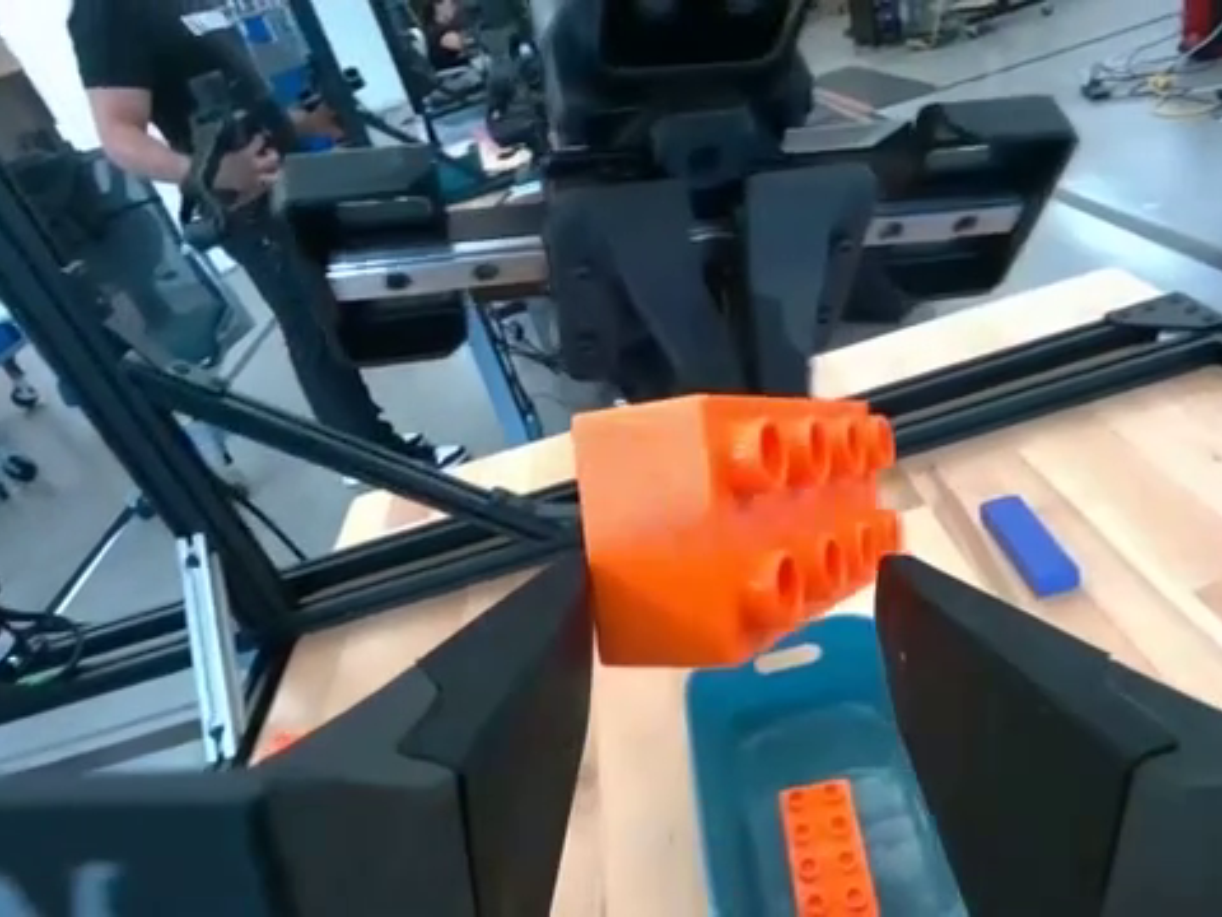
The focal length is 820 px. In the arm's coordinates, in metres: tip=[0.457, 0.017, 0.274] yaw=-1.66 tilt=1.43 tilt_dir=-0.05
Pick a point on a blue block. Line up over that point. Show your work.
Blue block: pixel (1024, 538)
Going straight down, the gripper lands at: (748, 588)
Gap right in the picture ≈ 0.129 m
Gap up in the picture ≈ 0.307 m
Picture right, in the arm's axes = (cos(yaw), sin(yaw)) = (cos(-1.66), sin(-1.66)) = (-0.089, -0.996)
Picture up, in the arm's axes = (-sin(yaw), cos(yaw)) = (0.996, -0.089)
Move = gap right × picture right + gap up × picture up = 0.129 × (-0.089, -0.996) + 0.307 × (0.996, -0.089) = (0.294, -0.156) m
Goal = tip + move = (0.457, 0.017) + (0.294, -0.156) = (0.751, -0.139) m
Distance to move = √(0.294² + (-0.156)²) = 0.333 m
Lined up before moving (within 0.02 m)? 0.333 ≥ 0.02, so no
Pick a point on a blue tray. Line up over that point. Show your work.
Blue tray: pixel (793, 727)
Going straight down, the gripper lands at: (748, 588)
Gap right in the picture ≈ -0.024 m (as if seen from straight overhead; perspective puts the point's pixel right of the landing spot)
Gap up in the picture ≈ 0.211 m (as if seen from straight overhead; perspective puts the point's pixel below the landing spot)
Picture right, in the arm's axes = (cos(yaw), sin(yaw)) = (cos(-1.66), sin(-1.66)) = (-0.089, -0.996)
Picture up, in the arm's axes = (-sin(yaw), cos(yaw)) = (0.996, -0.089)
Move = gap right × picture right + gap up × picture up = -0.024 × (-0.089, -0.996) + 0.211 × (0.996, -0.089) = (0.212, 0.005) m
Goal = tip + move = (0.457, 0.017) + (0.212, 0.005) = (0.669, 0.022) m
Distance to move = √(0.212² + 0.005²) = 0.212 m
Lined up before moving (within 0.02 m)? 0.212 ≥ 0.02, so no
